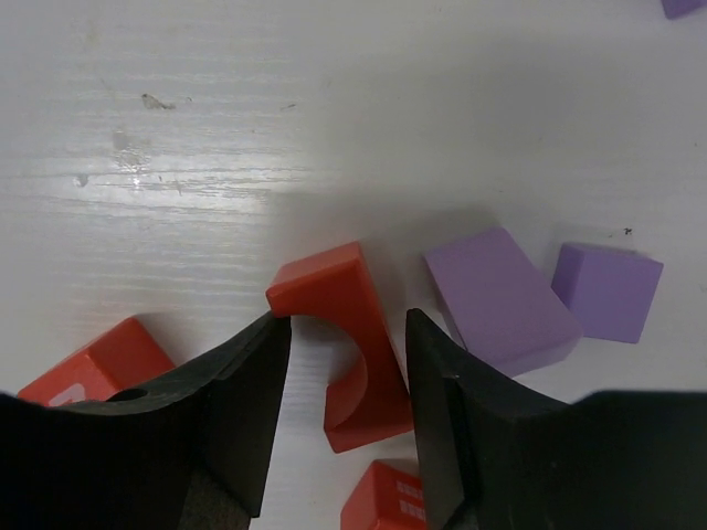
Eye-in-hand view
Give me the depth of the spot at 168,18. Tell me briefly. Approximately 13.3 centimeters.
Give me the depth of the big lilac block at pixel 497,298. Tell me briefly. Approximately 12.8 centimeters.
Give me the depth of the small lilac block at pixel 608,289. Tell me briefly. Approximately 14.6 centimeters.
